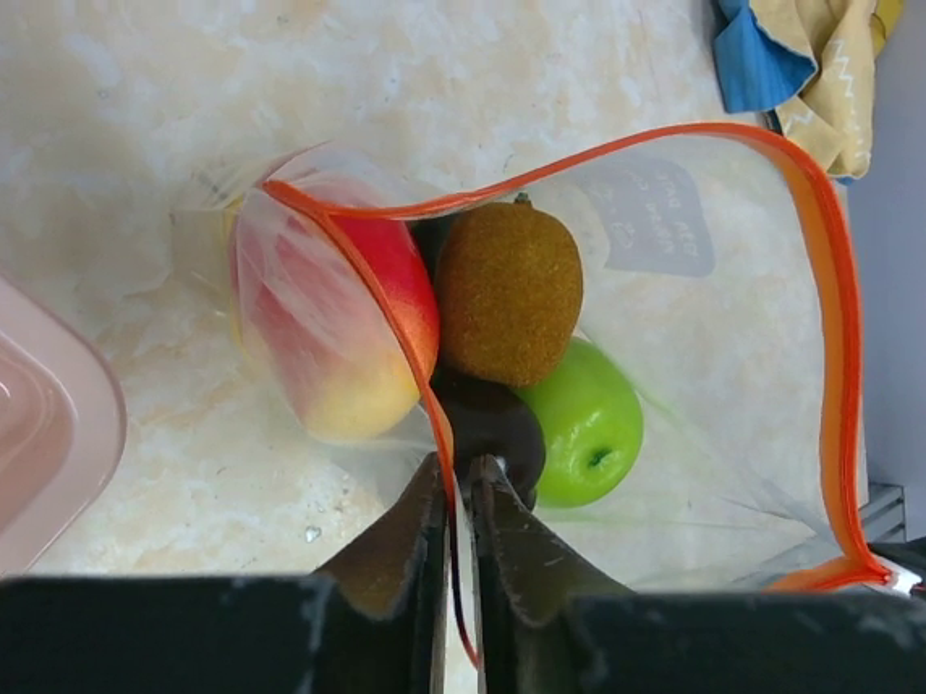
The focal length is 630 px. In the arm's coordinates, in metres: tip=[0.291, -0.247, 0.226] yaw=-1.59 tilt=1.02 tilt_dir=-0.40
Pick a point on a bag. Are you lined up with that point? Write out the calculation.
Bag: pixel (706, 227)
Going straight down, the gripper lands at: (260, 438)
Error right in the picture ~ 0.351 m
Error up in the picture ~ 0.163 m
Picture right, in the arm's axes = (cos(yaw), sin(yaw)) = (cos(-1.59), sin(-1.59)) = (-0.019, -1.000)
Picture up, in the arm's axes = (-sin(yaw), cos(yaw)) = (1.000, -0.019)
Move = error right * picture right + error up * picture up = 0.351 * (-0.019, -1.000) + 0.163 * (1.000, -0.019) = (0.156, -0.354) m
Goal = tip + move = (0.291, -0.247) + (0.156, -0.354) = (0.447, -0.601) m
Distance to move = sqrt(0.156**2 + (-0.354)**2) = 0.387 m
Lined up (within 0.02 m)? 0.387 >= 0.02, so no
